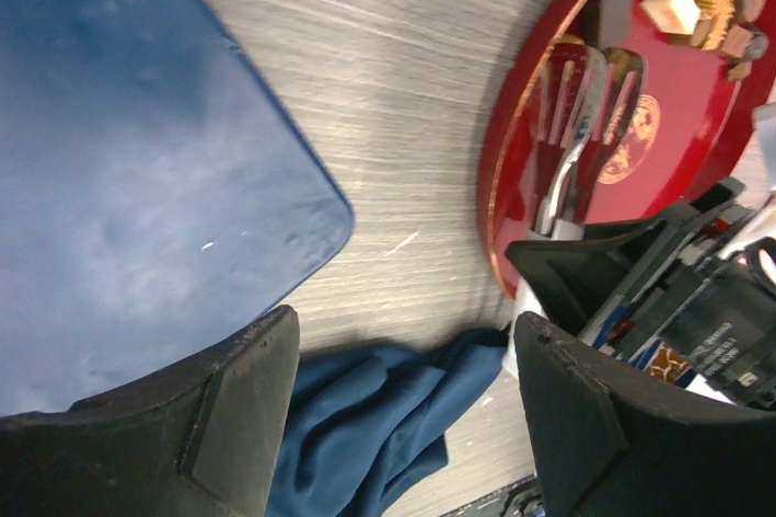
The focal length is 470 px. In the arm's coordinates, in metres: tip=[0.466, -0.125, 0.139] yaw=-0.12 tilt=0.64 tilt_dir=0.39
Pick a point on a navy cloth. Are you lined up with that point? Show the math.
Navy cloth: pixel (382, 395)
Going straight down, the gripper lands at: (283, 190)
Error right in the picture ≈ 0.040 m
Error up in the picture ≈ -0.158 m
Picture right, in the arm's axes = (cos(yaw), sin(yaw)) = (cos(-0.12), sin(-0.12)) = (0.993, -0.120)
Picture up, in the arm's axes = (-sin(yaw), cos(yaw)) = (0.120, 0.993)
Move = error right * picture right + error up * picture up = 0.040 * (0.993, -0.120) + (-0.158) * (0.120, 0.993) = (0.021, -0.162) m
Target = tip + move = (0.466, -0.125) + (0.021, -0.162) = (0.487, -0.287) m
Length of the move = sqrt(0.021^2 + (-0.162)^2) = 0.163 m
Lined up (within 0.02 m)? 0.163 >= 0.02, so no
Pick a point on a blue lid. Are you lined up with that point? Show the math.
Blue lid: pixel (150, 210)
Going straight down, the gripper lands at: (283, 190)
Error right in the picture ≈ -0.058 m
Error up in the picture ≈ 0.004 m
Picture right, in the arm's axes = (cos(yaw), sin(yaw)) = (cos(-0.12), sin(-0.12)) = (0.993, -0.120)
Picture up, in the arm's axes = (-sin(yaw), cos(yaw)) = (0.120, 0.993)
Move = error right * picture right + error up * picture up = -0.058 * (0.993, -0.120) + 0.004 * (0.120, 0.993) = (-0.057, 0.011) m
Target = tip + move = (0.466, -0.125) + (-0.057, 0.011) = (0.409, -0.114) m
Length of the move = sqrt((-0.057)^2 + 0.011^2) = 0.058 m
Lined up (within 0.02 m)? 0.058 >= 0.02, so no
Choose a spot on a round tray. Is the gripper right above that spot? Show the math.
Round tray: pixel (681, 149)
Going straight down, the gripper lands at: (283, 190)
Error right in the picture ≈ 0.354 m
Error up in the picture ≈ -0.051 m, ignoring height (the point only appears above the landing spot because of the viewpoint)
Picture right, in the arm's axes = (cos(yaw), sin(yaw)) = (cos(-0.12), sin(-0.12)) = (0.993, -0.120)
Picture up, in the arm's axes = (-sin(yaw), cos(yaw)) = (0.120, 0.993)
Move = error right * picture right + error up * picture up = 0.354 * (0.993, -0.120) + (-0.051) * (0.120, 0.993) = (0.345, -0.093) m
Target = tip + move = (0.466, -0.125) + (0.345, -0.093) = (0.811, -0.218) m
Length of the move = sqrt(0.345^2 + (-0.093)^2) = 0.357 m
Lined up (within 0.02 m)? 0.357 >= 0.02, so no
